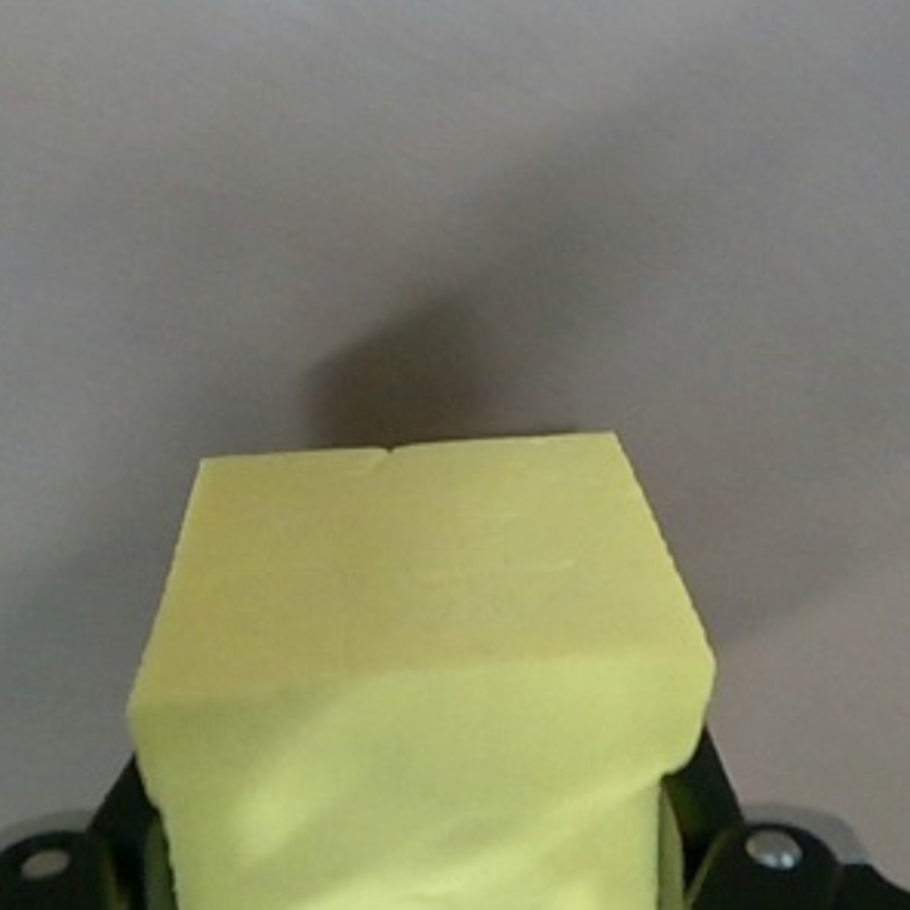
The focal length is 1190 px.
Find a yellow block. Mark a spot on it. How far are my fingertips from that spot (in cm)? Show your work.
Where the fingertips would meet: pixel (433, 739), depth ~ 16.4 cm
Yellow block: pixel (425, 677), depth ~ 12.3 cm
Ahead = object depth - fingertip depth = 12.3 - 16.4 = -4.1 cm
Right of the fingertips ~ 0.2 cm
Down from the fingertips ~ -2.1 cm
Straight-line distance = sqrt(ahead**2 + right**2 + down**2) = sqrt((-4.1)**2 + 0.2**2 + (-2.1)**2) = 4.6 cm
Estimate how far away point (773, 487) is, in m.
0.208
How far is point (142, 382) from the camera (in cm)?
19.6
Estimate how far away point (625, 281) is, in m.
0.197
